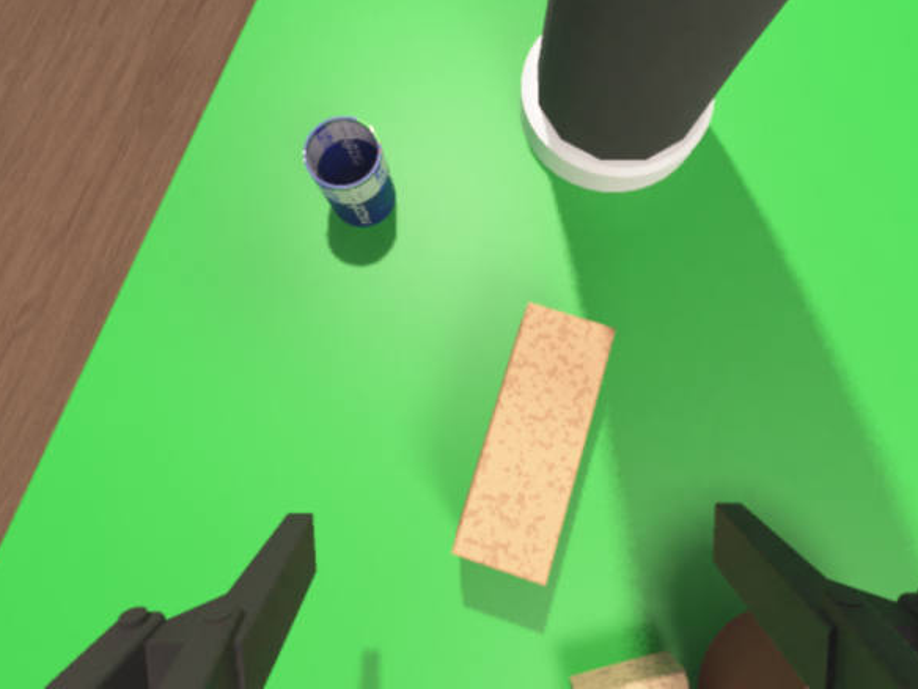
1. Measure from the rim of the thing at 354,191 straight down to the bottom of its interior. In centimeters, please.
4.2 cm
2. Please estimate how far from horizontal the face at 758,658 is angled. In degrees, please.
90 deg
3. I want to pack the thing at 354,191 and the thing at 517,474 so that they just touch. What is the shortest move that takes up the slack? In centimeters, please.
8.2 cm
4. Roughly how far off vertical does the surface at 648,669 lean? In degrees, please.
0 deg
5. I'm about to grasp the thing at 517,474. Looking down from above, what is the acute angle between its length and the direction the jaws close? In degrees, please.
71 deg
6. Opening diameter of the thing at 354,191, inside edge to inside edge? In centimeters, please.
3.0 cm
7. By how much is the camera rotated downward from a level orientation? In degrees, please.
81 deg
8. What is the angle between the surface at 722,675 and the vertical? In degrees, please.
0 deg
